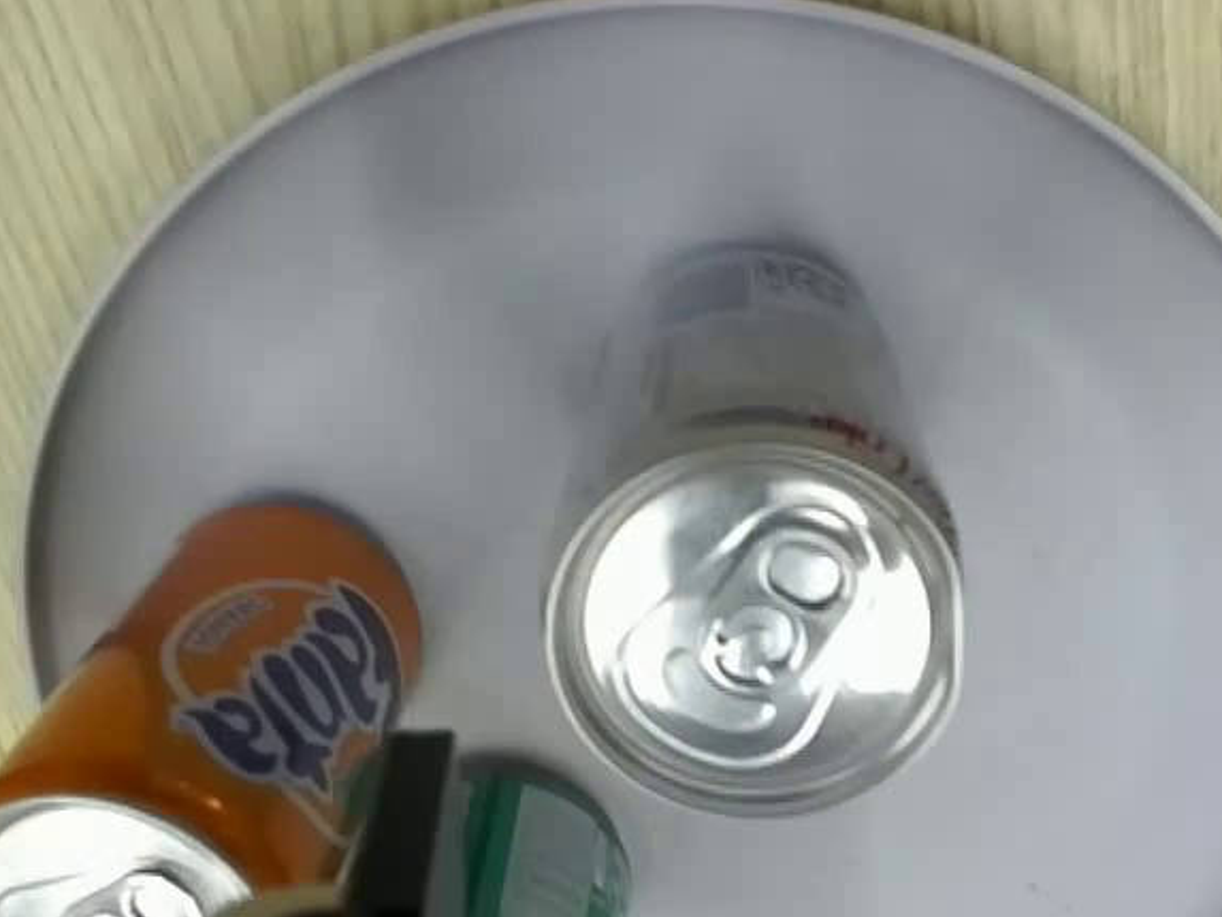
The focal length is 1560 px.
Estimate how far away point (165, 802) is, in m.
0.225
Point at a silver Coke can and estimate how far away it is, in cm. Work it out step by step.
Location: (756, 576)
Endpoints: (568, 529), (954, 529)
Apparent size = 954 - 568 = 386 px
True size ≈ 4.8 cm
Distance = focal length × true size / apparent size = 1560 × 4.8 / 386 = 19.4 cm
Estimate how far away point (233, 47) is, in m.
0.275
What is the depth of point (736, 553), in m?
0.196
